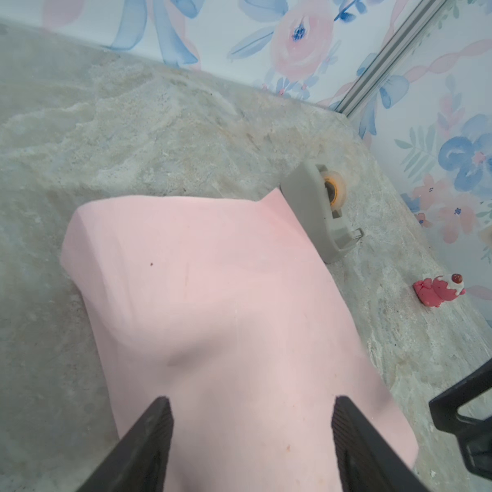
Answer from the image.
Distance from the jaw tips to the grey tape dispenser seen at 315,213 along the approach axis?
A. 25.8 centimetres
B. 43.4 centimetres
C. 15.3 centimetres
A. 25.8 centimetres
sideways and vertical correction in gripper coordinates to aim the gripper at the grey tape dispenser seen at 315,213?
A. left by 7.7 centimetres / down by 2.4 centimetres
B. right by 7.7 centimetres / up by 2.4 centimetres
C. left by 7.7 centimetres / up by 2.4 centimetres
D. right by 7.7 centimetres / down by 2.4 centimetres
D. right by 7.7 centimetres / down by 2.4 centimetres
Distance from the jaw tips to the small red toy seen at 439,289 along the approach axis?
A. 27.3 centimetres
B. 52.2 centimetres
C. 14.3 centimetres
A. 27.3 centimetres
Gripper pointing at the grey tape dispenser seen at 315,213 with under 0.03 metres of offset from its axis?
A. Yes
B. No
B. No
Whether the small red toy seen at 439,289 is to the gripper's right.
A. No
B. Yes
B. Yes
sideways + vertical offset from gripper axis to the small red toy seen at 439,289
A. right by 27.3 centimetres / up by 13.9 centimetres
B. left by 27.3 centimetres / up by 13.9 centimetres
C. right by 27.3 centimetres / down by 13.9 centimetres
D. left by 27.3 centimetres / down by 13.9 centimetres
C. right by 27.3 centimetres / down by 13.9 centimetres
